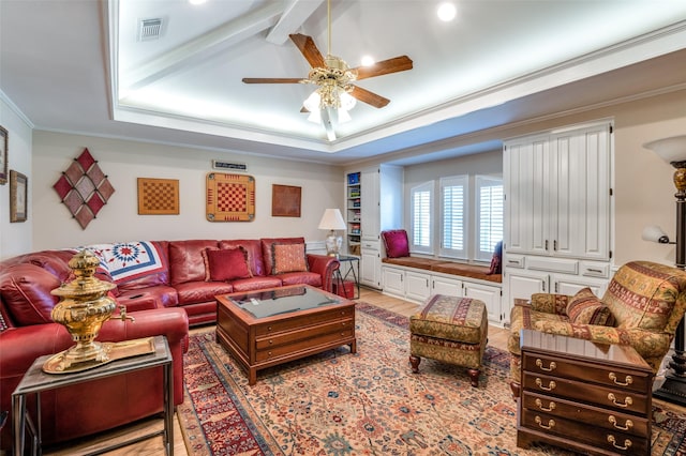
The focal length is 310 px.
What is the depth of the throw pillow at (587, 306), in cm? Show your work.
Edges: (566, 312), (612, 312)
Real size ≈ 31.5 cm
Apparent size = 612 - 566 = 46 px
Distance = focal length × real size / apparent size = 310 × 31.5 / 46 = 212.3 cm
